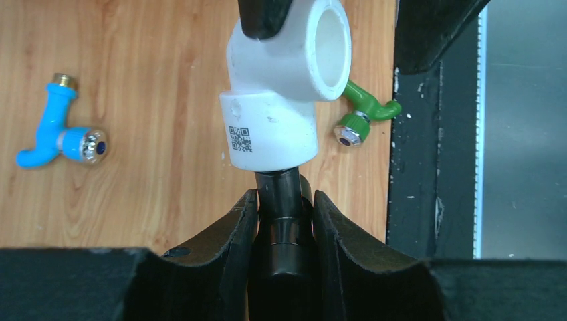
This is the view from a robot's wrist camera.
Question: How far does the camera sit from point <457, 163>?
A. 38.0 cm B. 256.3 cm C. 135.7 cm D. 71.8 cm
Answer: A

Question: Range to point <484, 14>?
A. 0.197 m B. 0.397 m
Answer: B

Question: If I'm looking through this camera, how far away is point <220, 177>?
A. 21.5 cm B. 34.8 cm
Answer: B

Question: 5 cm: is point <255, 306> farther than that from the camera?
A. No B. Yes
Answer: B

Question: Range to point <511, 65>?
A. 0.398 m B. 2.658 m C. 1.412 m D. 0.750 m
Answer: A

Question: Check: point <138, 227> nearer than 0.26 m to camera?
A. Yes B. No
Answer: B

